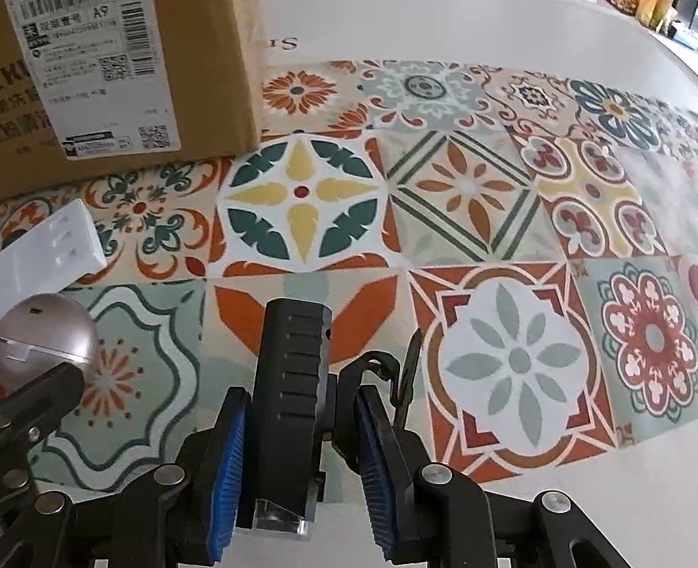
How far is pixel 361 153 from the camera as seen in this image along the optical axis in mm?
226

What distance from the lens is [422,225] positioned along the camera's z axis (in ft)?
0.657

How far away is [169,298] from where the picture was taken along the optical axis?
0.576 feet

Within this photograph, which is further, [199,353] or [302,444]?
[199,353]

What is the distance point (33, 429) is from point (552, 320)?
21.5 cm

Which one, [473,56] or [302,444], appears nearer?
[302,444]

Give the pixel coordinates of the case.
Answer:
(42,345)

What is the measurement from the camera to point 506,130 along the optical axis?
0.245m

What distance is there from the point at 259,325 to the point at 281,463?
8.5 cm

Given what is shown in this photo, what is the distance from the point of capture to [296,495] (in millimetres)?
90

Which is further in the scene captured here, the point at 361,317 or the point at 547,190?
the point at 547,190

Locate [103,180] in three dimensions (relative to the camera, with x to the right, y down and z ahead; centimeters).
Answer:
(-15.3, -6.7, 21.5)

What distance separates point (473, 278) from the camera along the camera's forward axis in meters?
0.186

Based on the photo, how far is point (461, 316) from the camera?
17.6 centimetres

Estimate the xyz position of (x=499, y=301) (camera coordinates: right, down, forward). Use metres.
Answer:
(0.071, 0.008, 0.181)

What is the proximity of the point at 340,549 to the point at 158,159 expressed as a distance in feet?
0.716

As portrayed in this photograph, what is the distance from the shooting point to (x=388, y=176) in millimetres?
217

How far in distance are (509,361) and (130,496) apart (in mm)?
153
